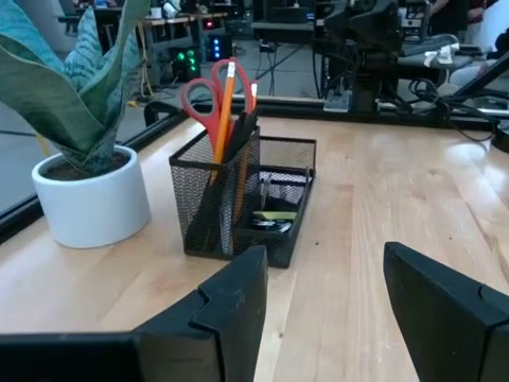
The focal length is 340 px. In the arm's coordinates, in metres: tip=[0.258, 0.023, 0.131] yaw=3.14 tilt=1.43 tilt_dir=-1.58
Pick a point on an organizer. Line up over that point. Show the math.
Organizer: at (207, 202)
Spot straight below the gripper: below the image
Error right in the image ≈ -0.083 m
Error up in the image ≈ 0.178 m
Image right, in the arm's axes = (cos(yaw), sin(yaw)) = (cos(3.14), sin(3.14)) = (-1.000, 0.002)
Image up, in the arm's axes = (-sin(yaw), cos(yaw)) = (-0.002, -1.000)
Move = error right × image right + error up × image up = -0.083 × (-1.000, 0.002) + 0.178 × (-0.002, -1.000) = (0.083, -0.178) m
New position = tip + move = (0.258, 0.023) + (0.083, -0.178) = (0.341, -0.155) m
Length of the move = √(0.083² + (-0.178)²) = 0.196 m
Already lined up (within 0.02 m)? 0.196 ≥ 0.02, so no
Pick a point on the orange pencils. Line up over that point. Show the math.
Orange pencils: at (227, 101)
Spot straight below the gripper: below the image
Error right in the image ≈ -0.071 m
Error up in the image ≈ 0.243 m
Image right, in the arm's axes = (cos(yaw), sin(yaw)) = (cos(3.14), sin(3.14)) = (-1.000, 0.002)
Image up, in the arm's axes = (-sin(yaw), cos(yaw)) = (-0.002, -1.000)
Move = error right × image right + error up × image up = -0.071 × (-1.000, 0.002) + 0.243 × (-0.002, -1.000) = (0.071, -0.243) m
New position = tip + move = (0.258, 0.023) + (0.071, -0.243) = (0.329, -0.220) m
Length of the move = √(0.071² + (-0.243)²) = 0.253 m
Already lined up (within 0.02 m)? 0.253 ≥ 0.02, so no
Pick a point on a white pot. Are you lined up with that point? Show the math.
White pot: at (92, 198)
Spot straight below the gripper: below the image
Error right in the image ≈ -0.197 m
Error up in the image ≈ 0.196 m
Image right, in the arm's axes = (cos(yaw), sin(yaw)) = (cos(3.14), sin(3.14)) = (-1.000, 0.002)
Image up, in the arm's axes = (-sin(yaw), cos(yaw)) = (-0.002, -1.000)
Move = error right × image right + error up × image up = -0.197 × (-1.000, 0.002) + 0.196 × (-0.002, -1.000) = (0.197, -0.196) m
New position = tip + move = (0.258, 0.023) + (0.197, -0.196) = (0.455, -0.173) m
Length of the move = √(0.197² + (-0.196)²) = 0.278 m
Lined up (within 0.02 m)? 0.278 ≥ 0.02, so no
